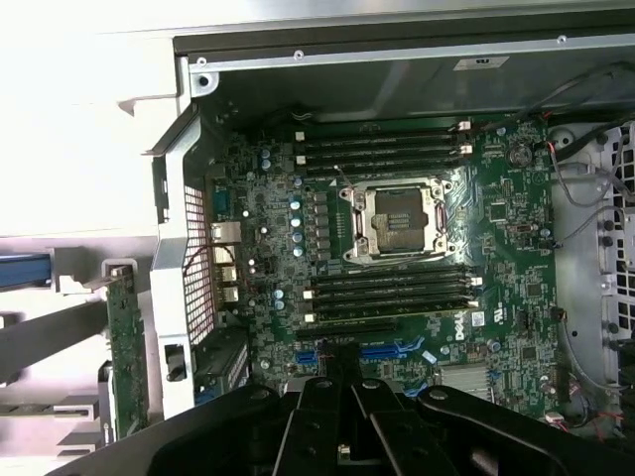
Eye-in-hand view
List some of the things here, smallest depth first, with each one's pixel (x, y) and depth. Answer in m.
black cable: [608, 69], 0.255 m
blue plastic part: [15, 270], 0.287 m
green circuit board: [126, 326], 0.311 m
black memory slot: [377, 138], 0.345 m
black memory slot: [436, 153], 0.346 m
black memory slot: [459, 302], 0.348 m
black memory slot: [440, 164], 0.348 m
blue plastic part: [417, 344], 0.348 m
blue plastic part: [387, 351], 0.349 m
black memory slot: [436, 272], 0.350 m
black memory slot: [409, 292], 0.351 m
black memory slot: [375, 302], 0.351 m
black memory slot: [324, 331], 0.351 m
blue plastic part: [302, 357], 0.351 m
green circuit board: [499, 343], 0.355 m
black cable: [563, 154], 0.363 m

